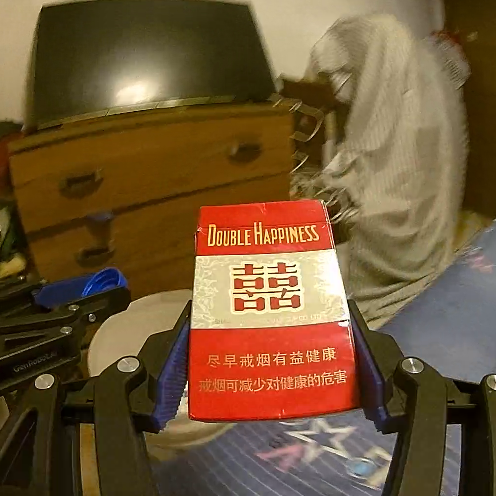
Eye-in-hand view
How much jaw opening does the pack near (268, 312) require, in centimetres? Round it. roughly 5 cm
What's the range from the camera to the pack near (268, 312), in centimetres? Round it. It's about 10 cm away.
